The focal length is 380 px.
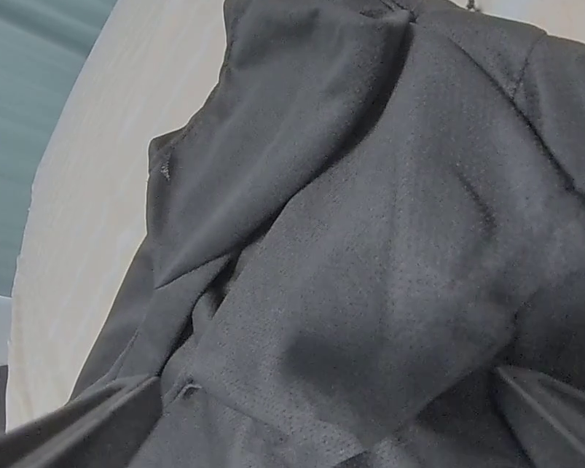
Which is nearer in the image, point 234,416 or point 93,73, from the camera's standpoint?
point 234,416

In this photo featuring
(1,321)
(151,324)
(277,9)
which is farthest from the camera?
(1,321)

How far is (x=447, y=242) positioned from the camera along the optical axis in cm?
9.7

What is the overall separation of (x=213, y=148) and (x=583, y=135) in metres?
0.162

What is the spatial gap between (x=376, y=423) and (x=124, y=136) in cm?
39.2

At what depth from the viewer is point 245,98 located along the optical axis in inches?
7.03

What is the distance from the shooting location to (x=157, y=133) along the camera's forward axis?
0.313 meters

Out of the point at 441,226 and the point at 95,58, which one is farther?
the point at 95,58

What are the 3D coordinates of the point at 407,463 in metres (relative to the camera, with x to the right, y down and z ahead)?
(0.031, 0.064, 0.094)

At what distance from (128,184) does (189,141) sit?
0.163 metres

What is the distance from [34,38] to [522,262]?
1736 mm

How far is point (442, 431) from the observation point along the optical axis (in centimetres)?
9.1

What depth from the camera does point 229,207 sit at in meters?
0.162

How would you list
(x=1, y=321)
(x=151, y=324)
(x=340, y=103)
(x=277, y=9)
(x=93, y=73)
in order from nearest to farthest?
(x=340, y=103)
(x=277, y=9)
(x=151, y=324)
(x=93, y=73)
(x=1, y=321)

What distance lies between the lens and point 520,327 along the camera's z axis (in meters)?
0.083

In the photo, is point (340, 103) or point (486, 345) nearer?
point (486, 345)

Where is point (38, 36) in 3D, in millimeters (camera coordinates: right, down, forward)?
(-1024, -747, 1210)

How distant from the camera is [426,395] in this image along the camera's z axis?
9.6cm

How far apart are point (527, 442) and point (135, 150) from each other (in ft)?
1.210

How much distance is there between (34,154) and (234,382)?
1.956 metres

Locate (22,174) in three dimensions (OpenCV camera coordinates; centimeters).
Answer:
(-135.4, -26.5, 165.1)

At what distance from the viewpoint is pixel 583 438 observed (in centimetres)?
5.4

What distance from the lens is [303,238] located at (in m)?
0.139
